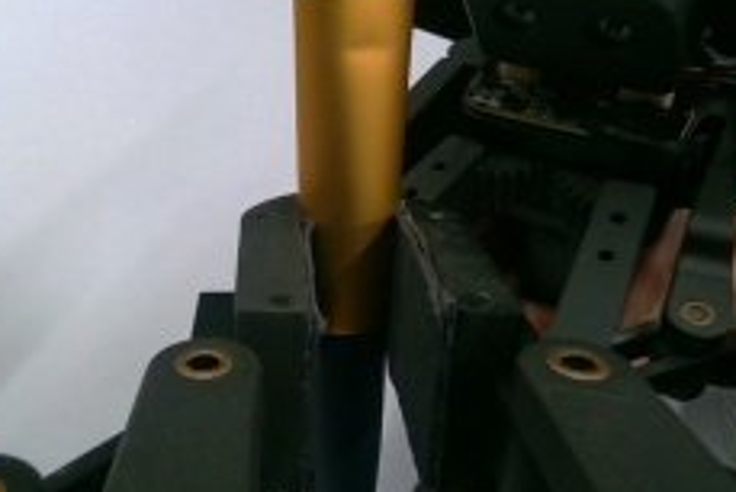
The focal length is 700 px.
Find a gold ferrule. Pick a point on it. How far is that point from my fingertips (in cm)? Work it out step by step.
Where the fingertips would meet: at (339, 260), depth: about 11.2 cm
Gold ferrule: at (355, 27), depth: about 7.7 cm
Ahead = object depth - fingertip depth = 7.7 - 11.2 = -3.5 cm
Right of the fingertips: about -0.1 cm
Down from the fingertips: about -2.6 cm
Distance = sqrt(ahead^2 + right^2 + down^2) = sqrt((-3.5)^2 + (-0.1)^2 + (-2.6)^2) = 4.4 cm
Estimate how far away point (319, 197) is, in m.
0.087
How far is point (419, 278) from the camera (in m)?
0.080
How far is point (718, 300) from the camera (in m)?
0.121
